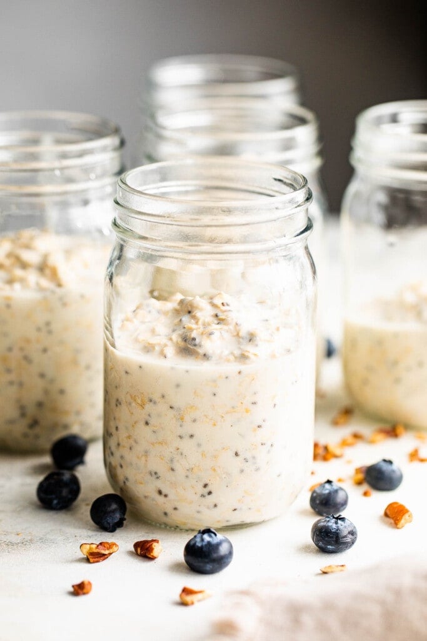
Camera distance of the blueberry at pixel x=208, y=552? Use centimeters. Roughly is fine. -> It's roughly 51 cm from the lens.
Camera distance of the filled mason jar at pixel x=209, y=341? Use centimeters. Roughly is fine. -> It's roughly 52 cm from the lens.
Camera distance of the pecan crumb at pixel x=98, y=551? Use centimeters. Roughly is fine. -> It's roughly 53 cm from the lens.
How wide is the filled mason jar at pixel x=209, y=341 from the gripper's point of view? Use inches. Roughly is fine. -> Around 3 in, I'd say.
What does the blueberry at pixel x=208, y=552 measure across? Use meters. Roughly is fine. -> Maybe 0.02 m.
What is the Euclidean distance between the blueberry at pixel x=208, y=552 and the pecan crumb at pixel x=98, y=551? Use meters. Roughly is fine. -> It comes to 0.04 m.
